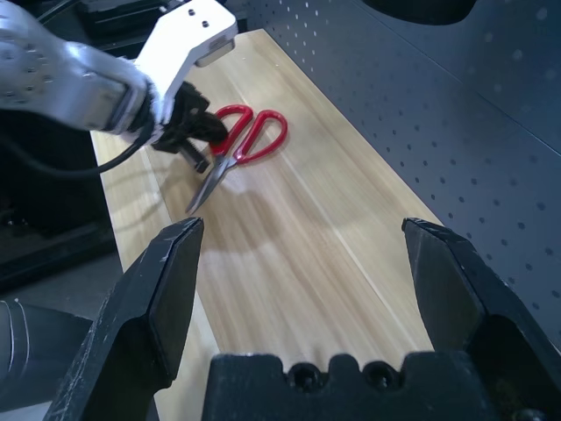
Estimate the true distance between point (477, 51) and point (137, 358). Round it. -> ~11 in
how far away is point (195, 171) from the camera in this shot
Round it. -> ~15 in
I'm trying to figure out how much farther back point (61, 239) is than point (498, 248). Any idea? Round it. -> ~29 in
Depth to point (46, 85), please. Round it. -> ~9 in
